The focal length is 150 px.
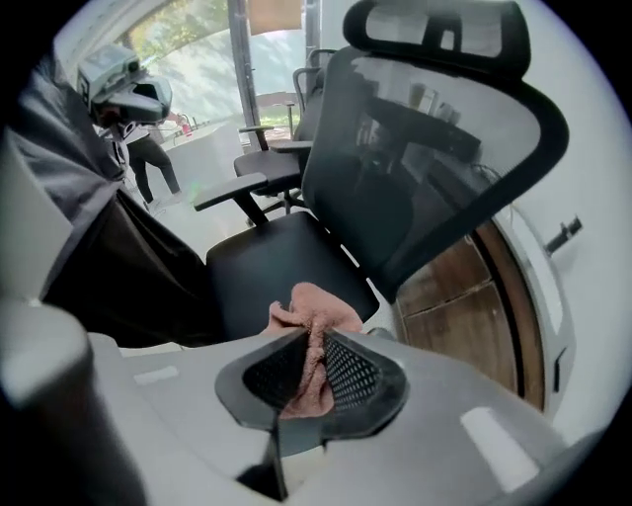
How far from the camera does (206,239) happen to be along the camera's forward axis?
3.516ft

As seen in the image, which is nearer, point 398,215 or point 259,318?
point 398,215

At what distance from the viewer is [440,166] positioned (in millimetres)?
183

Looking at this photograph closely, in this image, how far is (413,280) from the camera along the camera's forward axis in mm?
544

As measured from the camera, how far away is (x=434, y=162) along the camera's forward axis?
190mm

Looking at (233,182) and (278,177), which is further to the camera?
(278,177)

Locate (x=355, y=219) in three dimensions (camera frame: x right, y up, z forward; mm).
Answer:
(99, 89, 371)

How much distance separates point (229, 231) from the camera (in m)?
1.121

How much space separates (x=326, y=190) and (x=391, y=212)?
211 mm

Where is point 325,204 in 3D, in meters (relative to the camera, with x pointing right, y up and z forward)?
(0.025, 0.156, 0.447)

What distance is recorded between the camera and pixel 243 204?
0.469 metres

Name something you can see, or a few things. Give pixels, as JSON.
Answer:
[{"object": "cloth", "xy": [311, 301]}]

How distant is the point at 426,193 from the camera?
8.55 inches

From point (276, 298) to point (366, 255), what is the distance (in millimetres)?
282

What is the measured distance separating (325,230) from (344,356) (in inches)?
19.86

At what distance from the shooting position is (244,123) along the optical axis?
5.111 feet

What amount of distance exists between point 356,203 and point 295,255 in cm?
26.1

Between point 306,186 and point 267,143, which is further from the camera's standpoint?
point 267,143
